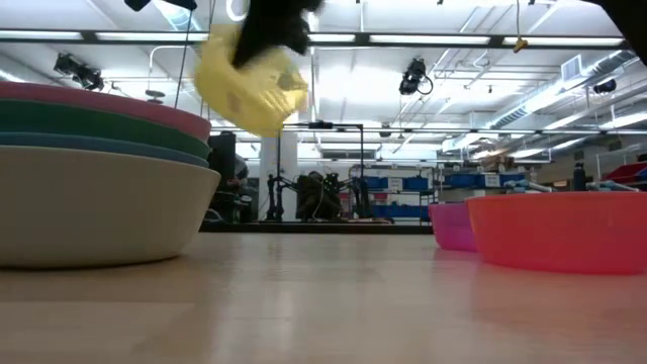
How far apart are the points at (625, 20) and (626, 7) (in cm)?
1.4
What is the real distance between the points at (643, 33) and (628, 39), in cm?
1.4
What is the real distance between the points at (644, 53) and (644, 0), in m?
0.058
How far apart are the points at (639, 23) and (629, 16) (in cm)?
1.2
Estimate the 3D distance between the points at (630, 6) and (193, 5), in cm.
52.0
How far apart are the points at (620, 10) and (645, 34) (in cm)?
3.7
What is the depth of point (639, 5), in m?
0.341
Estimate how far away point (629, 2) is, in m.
0.346
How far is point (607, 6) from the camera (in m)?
0.364
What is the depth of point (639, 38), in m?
0.359
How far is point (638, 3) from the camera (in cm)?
34.1
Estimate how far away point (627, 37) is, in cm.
36.7
